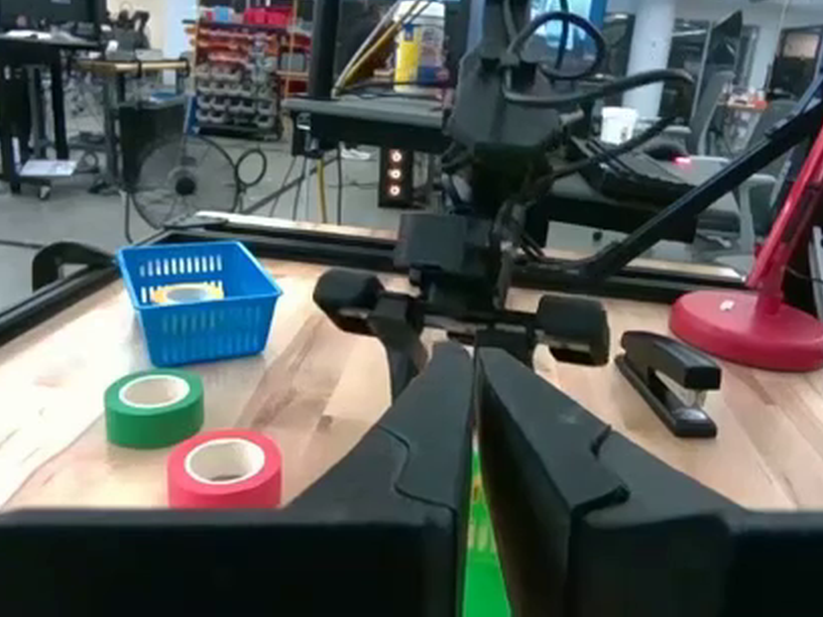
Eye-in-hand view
Measured across, the green tape roll seen at (156, 396) comes to 2 inches.
In this photo, of the orange-red tape roll seen at (228, 464) and the green tape roll seen at (156, 396), the more distant one is the green tape roll.
The camera's distance to the blue basket seen at (204, 331) comes out to 19 inches.
From the orange-red tape roll seen at (228, 464) to the blue basket seen at (204, 331) it is 6 inches.
